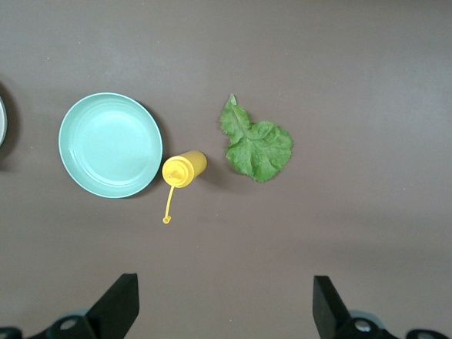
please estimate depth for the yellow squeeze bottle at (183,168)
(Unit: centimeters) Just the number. 43.1
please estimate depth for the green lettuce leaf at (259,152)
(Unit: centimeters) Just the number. 56.3
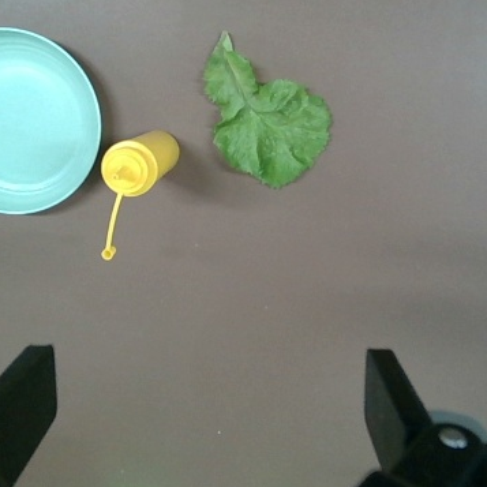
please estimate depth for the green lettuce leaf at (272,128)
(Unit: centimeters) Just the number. 56.4
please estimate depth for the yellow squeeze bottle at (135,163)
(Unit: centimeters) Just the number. 43.2
